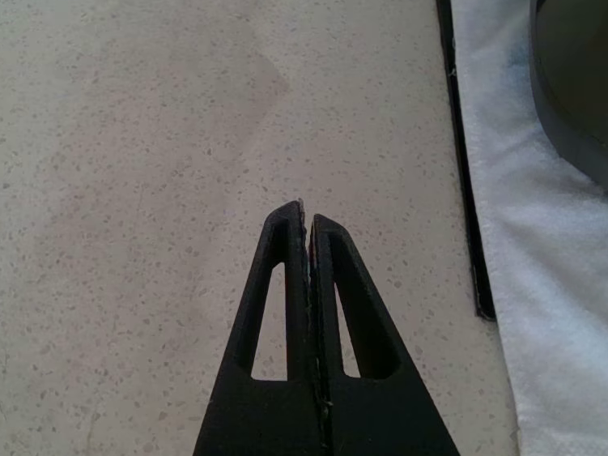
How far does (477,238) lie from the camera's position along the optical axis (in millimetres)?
330

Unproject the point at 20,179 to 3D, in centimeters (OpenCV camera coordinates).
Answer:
(-17.3, -3.0, 30.5)

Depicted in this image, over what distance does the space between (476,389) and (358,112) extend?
0.191m

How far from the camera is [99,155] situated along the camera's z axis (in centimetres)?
32.1

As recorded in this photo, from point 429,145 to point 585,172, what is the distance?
3.70 inches

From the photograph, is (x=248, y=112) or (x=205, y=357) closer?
(x=205, y=357)

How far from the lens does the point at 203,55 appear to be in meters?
0.375

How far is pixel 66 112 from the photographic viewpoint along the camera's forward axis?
0.333 meters

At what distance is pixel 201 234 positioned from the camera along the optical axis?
30.5 cm

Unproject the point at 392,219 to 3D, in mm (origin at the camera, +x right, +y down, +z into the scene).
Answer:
(53, -5, 329)

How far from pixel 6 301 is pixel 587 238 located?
34.9 cm

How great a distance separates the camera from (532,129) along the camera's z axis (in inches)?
14.49

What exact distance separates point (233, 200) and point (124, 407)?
13.4cm

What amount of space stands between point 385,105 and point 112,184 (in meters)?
0.192

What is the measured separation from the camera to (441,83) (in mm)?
390

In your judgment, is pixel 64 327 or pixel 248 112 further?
pixel 248 112

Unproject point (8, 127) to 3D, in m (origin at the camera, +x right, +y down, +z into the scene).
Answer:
(-0.190, -0.065, 0.322)

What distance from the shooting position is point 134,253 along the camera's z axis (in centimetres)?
29.3

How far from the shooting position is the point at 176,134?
33.8 cm

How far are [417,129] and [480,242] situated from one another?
0.089 meters
